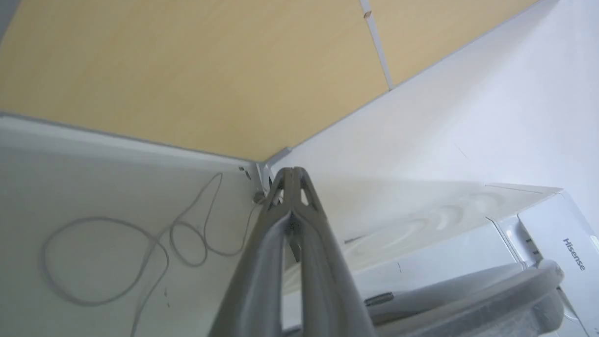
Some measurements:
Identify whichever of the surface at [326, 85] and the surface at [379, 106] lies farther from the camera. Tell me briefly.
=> The surface at [379, 106] is deeper.
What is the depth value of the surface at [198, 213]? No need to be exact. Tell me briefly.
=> Depth: 82 cm.
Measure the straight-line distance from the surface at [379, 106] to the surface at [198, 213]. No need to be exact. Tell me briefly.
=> Roughly 85 cm.
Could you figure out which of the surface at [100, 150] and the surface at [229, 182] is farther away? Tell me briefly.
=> The surface at [229, 182], I'd say.
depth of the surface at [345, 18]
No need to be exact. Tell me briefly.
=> I'd estimate 57 cm.
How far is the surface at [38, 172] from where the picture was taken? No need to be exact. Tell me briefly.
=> It's roughly 51 cm from the lens.
